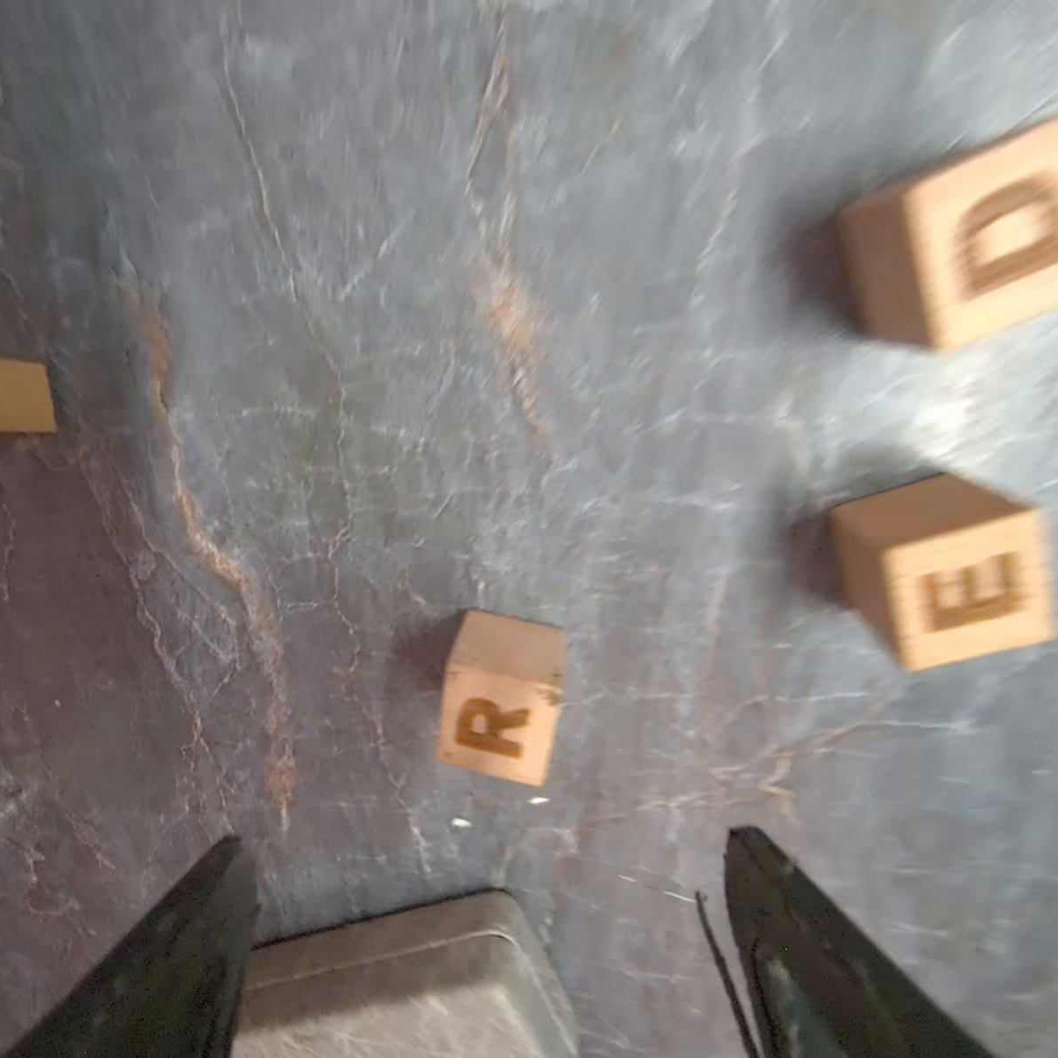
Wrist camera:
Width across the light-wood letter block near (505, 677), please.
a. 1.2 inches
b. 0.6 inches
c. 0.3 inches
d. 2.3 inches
a. 1.2 inches
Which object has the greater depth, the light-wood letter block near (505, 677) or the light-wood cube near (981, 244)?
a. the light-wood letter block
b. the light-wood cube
a. the light-wood letter block
